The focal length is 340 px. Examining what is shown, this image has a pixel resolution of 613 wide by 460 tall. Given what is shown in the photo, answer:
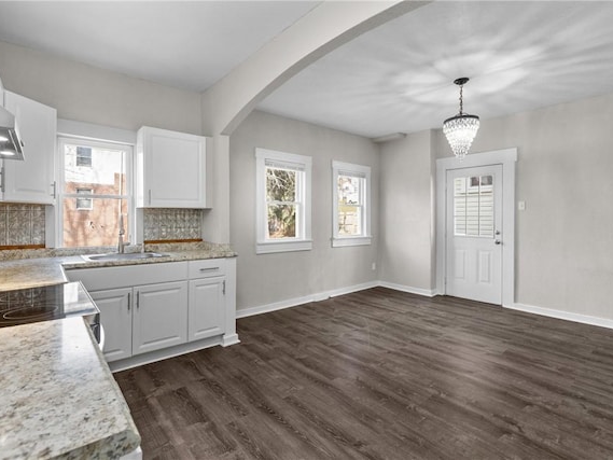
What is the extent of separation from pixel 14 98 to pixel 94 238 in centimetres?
131

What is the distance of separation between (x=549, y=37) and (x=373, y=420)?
3.07m

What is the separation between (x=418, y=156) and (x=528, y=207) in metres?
1.72

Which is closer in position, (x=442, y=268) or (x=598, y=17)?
(x=598, y=17)

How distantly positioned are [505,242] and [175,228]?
4.26 metres

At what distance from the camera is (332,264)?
210 inches

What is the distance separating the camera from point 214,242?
358 centimetres

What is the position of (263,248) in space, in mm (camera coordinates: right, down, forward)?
(-566, 240, 4450)

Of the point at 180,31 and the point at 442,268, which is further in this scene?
the point at 442,268

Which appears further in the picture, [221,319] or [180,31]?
[221,319]

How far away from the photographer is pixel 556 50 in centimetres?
285

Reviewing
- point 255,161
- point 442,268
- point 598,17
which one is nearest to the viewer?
point 598,17

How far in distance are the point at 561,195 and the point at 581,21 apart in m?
2.39

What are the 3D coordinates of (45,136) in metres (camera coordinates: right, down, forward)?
(-2.03, -0.73, 2.61)

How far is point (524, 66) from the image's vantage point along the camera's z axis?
3156 millimetres

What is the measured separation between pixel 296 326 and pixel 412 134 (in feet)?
12.0

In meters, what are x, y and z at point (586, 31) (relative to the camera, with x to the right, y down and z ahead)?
(2.09, -1.48, 2.59)

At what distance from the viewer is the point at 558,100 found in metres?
4.12

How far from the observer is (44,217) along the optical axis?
2.89m

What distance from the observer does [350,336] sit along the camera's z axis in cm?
359

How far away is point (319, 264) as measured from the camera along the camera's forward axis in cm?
515

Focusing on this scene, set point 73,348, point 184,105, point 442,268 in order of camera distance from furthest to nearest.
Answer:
point 442,268 > point 184,105 > point 73,348

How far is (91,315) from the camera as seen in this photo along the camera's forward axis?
1270mm
